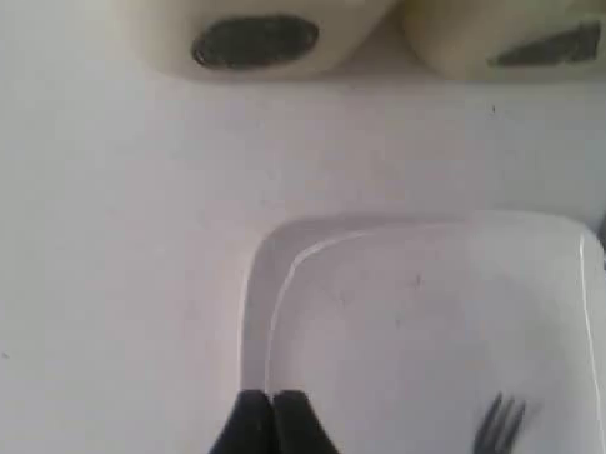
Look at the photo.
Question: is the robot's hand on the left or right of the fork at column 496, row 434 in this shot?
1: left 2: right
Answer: 1

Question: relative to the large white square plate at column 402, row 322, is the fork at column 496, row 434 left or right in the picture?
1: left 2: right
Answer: 2

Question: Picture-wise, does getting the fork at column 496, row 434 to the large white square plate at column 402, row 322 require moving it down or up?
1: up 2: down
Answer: 1

